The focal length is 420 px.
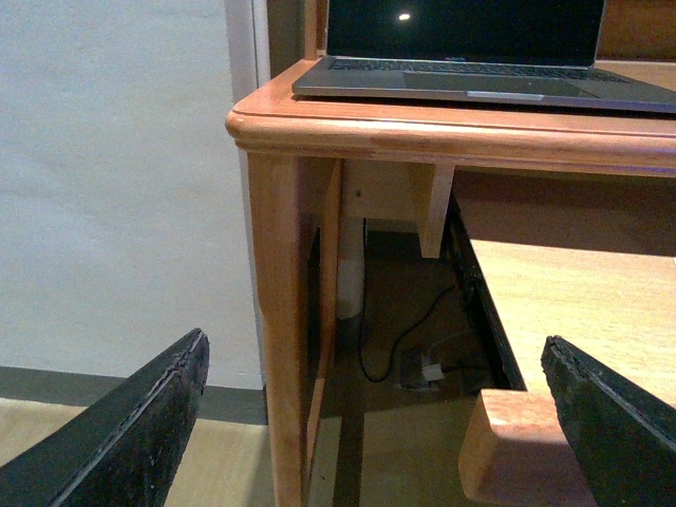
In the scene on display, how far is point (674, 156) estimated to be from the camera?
0.27m

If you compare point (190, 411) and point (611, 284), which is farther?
point (611, 284)

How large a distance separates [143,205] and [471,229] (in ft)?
1.68

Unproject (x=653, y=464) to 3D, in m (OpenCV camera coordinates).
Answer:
(0.053, 0.035, 0.071)

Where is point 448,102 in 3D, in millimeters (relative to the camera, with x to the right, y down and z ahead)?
(82, -116, 311)

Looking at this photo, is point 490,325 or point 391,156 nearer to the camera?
point 490,325

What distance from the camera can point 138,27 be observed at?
20.08 inches

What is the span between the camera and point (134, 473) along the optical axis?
7.1 centimetres

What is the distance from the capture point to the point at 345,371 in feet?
3.44

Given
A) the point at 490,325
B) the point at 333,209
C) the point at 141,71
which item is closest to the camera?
the point at 490,325

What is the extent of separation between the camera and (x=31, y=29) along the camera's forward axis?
515 millimetres

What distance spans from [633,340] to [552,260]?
79 millimetres

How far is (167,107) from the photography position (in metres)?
0.56

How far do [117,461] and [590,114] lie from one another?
34.9 cm

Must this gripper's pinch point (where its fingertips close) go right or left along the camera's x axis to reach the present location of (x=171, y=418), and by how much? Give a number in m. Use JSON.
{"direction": "left", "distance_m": 0.041}

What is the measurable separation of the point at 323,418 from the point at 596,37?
32.51 inches

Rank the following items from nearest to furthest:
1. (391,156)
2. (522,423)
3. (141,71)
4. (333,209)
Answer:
(522,423) < (391,156) < (141,71) < (333,209)

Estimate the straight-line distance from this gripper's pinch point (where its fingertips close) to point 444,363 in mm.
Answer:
1040

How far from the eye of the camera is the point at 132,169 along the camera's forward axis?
605mm

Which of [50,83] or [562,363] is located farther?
[50,83]

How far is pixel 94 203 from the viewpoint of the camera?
2.095 ft

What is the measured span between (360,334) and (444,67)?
72.4cm

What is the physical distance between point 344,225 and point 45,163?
1.702ft

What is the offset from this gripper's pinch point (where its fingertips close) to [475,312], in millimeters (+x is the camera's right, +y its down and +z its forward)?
(71, 9, 143)

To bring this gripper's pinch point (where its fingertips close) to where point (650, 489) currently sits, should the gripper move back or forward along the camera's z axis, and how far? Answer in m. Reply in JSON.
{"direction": "back", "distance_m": 0.030}

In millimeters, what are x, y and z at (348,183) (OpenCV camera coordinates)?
(20, -147, 814)

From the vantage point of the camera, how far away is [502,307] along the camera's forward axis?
0.770ft
